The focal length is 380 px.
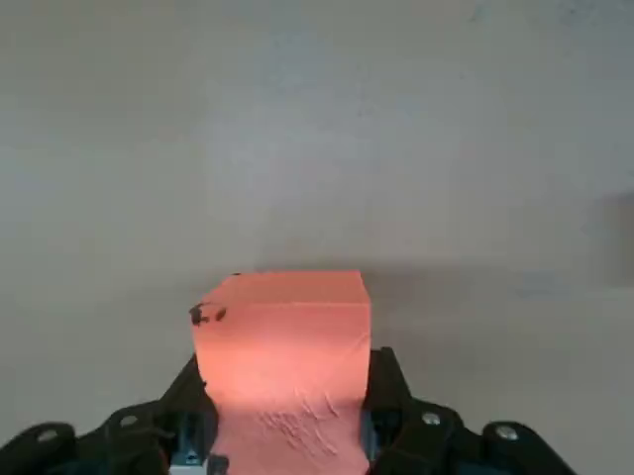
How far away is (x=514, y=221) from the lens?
0.252 m

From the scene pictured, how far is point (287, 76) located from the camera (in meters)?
0.245

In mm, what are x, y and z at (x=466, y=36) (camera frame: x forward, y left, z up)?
(243, -93, 132)

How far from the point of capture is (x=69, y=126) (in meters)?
0.247

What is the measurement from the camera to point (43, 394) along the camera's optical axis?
0.858 ft

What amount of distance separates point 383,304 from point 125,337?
176 millimetres

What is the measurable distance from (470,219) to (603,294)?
10.6 centimetres

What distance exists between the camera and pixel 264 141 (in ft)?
0.813

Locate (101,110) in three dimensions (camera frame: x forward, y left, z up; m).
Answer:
(0.246, 0.142, 0.085)

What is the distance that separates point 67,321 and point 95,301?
0.024 m

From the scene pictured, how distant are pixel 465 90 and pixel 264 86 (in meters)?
0.129

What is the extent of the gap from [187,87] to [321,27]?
0.308ft

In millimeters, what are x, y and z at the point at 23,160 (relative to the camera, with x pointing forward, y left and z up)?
(249, 195, 53)

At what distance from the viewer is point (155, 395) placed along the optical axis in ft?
0.859

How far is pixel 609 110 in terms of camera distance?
24.6 centimetres

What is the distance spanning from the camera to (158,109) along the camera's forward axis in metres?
0.246

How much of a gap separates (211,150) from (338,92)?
90mm

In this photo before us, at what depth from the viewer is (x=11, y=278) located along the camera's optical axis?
255 millimetres
